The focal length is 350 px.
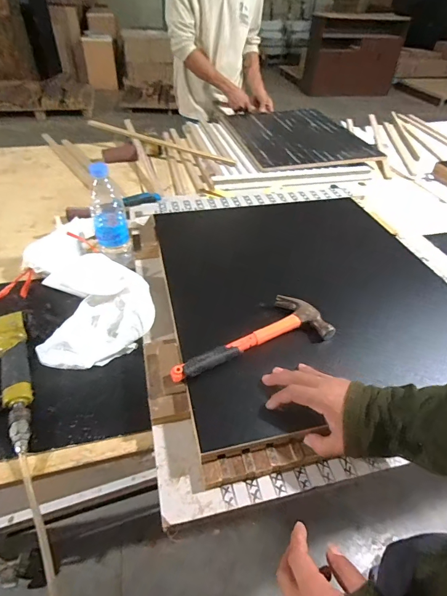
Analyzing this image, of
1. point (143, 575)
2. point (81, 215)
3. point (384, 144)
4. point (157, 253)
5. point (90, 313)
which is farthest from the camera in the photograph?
point (384, 144)

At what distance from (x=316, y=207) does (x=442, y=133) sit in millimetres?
1085

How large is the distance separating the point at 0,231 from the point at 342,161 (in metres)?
1.024

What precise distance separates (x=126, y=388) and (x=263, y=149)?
96.0cm

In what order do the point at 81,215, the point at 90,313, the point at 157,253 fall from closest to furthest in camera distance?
the point at 90,313, the point at 157,253, the point at 81,215

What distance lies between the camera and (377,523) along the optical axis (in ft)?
3.718

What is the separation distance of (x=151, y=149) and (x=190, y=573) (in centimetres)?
131.1

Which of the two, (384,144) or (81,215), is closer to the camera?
(81,215)

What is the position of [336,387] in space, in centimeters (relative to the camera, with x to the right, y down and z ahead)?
(14.1, 11.1, 44.0)

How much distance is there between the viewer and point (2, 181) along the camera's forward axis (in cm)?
102.4

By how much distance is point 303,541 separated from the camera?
351mm

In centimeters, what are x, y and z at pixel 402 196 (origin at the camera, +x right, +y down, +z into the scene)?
(54.4, -30.8, 107.5)

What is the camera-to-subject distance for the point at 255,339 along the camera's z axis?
52.8cm

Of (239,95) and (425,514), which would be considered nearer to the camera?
(425,514)

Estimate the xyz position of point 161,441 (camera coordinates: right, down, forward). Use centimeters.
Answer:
(-8.1, 18.7, 46.1)

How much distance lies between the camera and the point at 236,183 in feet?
3.307

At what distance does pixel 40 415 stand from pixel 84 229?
1.468 ft

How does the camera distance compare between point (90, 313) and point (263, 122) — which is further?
point (263, 122)

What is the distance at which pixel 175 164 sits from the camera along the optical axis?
1171 mm

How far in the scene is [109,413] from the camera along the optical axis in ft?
1.682

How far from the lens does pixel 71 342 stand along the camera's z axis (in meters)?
0.565

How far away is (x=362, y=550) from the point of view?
1059 mm

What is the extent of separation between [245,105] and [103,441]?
1.470 meters
